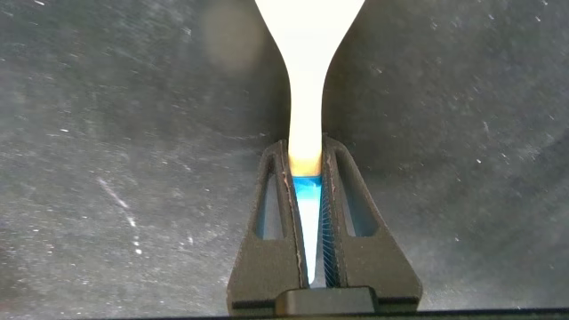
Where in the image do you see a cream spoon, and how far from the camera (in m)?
(305,98), 0.095 m

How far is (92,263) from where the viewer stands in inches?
6.61

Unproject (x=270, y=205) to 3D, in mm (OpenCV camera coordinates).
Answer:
(-3, 15, 94)

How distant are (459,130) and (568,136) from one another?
4.8cm

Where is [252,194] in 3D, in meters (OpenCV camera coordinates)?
(-0.012, 0.017, 0.136)

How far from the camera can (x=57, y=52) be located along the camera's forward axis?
3.81 inches

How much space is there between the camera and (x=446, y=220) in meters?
0.148

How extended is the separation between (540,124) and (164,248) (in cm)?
18.7

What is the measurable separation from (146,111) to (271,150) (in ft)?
0.167

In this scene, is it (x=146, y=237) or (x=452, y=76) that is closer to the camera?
(x=452, y=76)

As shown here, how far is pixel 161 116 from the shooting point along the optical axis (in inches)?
4.39

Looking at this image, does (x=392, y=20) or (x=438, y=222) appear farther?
(x=438, y=222)

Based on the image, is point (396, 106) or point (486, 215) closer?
point (396, 106)

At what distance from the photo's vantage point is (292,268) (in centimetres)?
7.6

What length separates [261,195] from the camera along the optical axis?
95mm

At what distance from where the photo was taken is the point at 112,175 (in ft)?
0.420

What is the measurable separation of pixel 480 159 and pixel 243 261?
0.370 ft

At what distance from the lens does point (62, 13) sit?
9.0 cm
